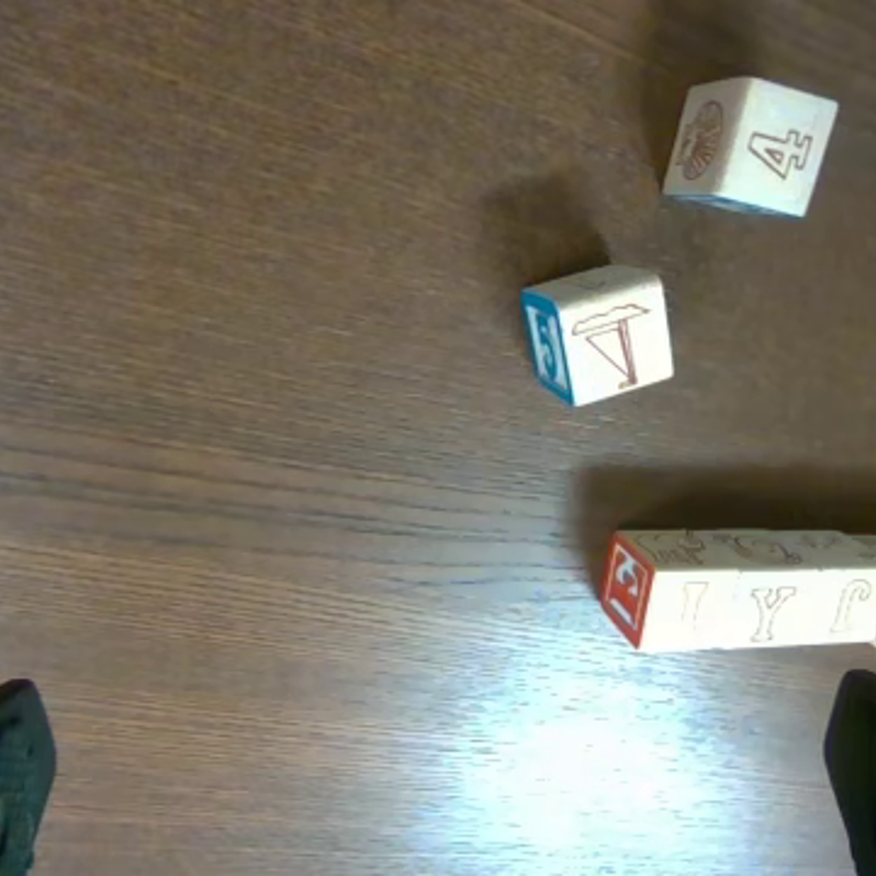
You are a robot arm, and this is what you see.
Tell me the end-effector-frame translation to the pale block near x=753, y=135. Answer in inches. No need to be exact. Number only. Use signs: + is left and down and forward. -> -3, -2, 6
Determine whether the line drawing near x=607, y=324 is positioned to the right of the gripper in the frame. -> yes
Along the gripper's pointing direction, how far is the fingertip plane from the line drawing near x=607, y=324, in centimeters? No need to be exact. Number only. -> 13
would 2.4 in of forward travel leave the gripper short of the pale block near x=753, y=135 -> yes
